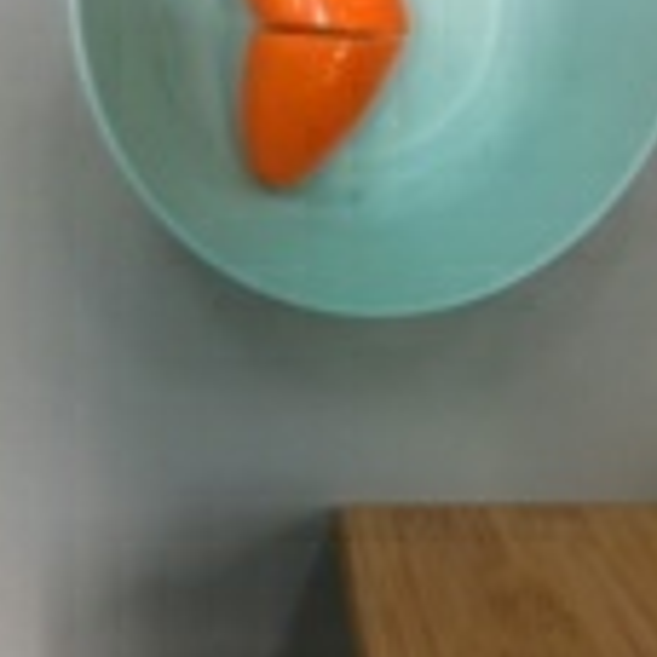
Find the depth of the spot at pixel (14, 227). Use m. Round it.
Roughly 0.24 m.
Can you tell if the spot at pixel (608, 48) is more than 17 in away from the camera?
No.
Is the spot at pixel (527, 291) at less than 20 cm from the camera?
No.
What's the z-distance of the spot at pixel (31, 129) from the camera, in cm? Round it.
Roughly 23 cm.
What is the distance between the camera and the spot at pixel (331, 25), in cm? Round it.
Roughly 19 cm.
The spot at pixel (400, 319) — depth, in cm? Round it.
Roughly 25 cm.
